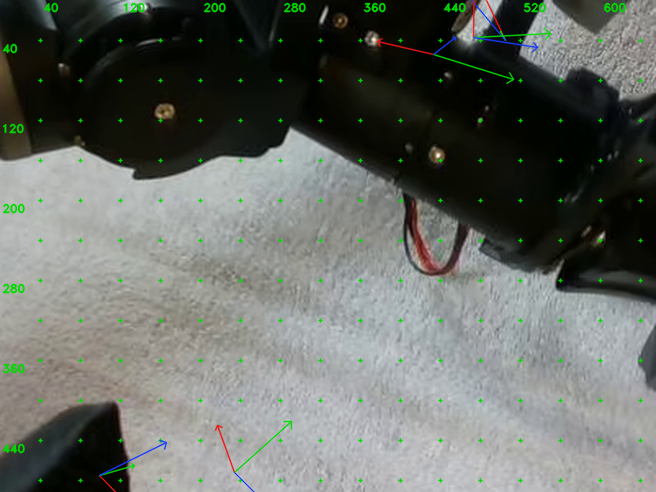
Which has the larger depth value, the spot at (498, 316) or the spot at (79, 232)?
The spot at (79, 232) lies farther out.

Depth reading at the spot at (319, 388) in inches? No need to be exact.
The spot at (319, 388) sits about 20 inches away.

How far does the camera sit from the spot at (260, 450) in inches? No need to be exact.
The spot at (260, 450) sits about 20 inches away.

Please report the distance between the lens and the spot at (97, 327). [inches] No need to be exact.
Estimated at 24 inches.

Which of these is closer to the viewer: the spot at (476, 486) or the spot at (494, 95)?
The spot at (494, 95) is closer to the camera.

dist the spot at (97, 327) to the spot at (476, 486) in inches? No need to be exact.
Around 11 inches.

